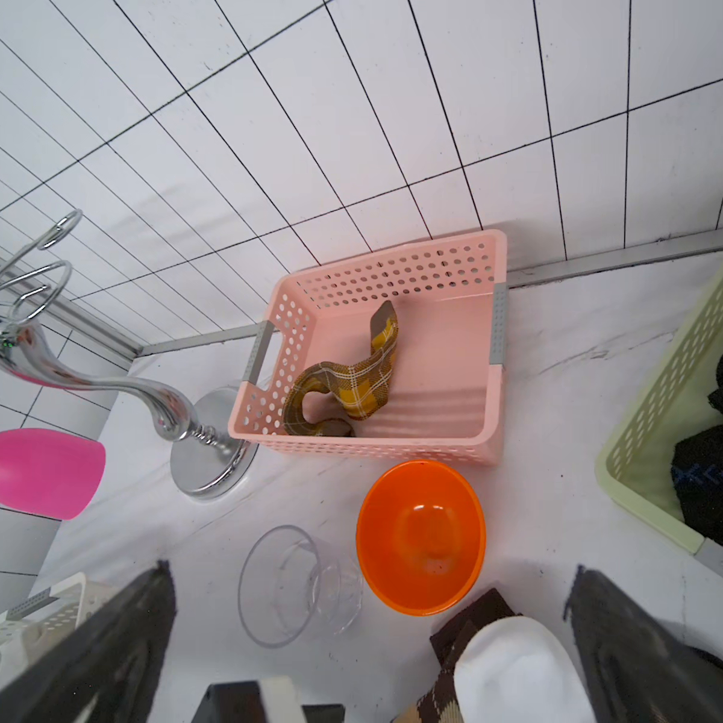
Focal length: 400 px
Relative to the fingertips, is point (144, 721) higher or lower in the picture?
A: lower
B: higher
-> A
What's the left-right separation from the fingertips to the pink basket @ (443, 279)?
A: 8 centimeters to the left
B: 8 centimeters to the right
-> B
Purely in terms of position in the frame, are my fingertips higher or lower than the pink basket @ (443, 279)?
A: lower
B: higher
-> A
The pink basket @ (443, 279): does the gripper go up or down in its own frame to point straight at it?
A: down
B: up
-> A
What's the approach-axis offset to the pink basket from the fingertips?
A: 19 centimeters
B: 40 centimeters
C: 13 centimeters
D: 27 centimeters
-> B
